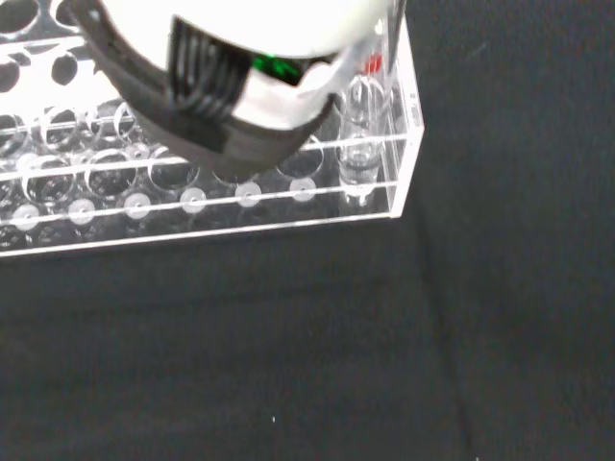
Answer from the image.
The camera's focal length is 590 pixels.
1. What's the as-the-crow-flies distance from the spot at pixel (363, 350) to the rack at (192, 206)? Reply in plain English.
9.7 cm or so.
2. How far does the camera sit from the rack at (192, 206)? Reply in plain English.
25.9 cm from the camera.
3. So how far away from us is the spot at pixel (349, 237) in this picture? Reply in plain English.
About 25.4 cm from the camera.
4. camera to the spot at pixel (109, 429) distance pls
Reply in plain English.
The depth is 23.0 cm.
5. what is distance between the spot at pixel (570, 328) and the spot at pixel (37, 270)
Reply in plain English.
22.2 cm or so.
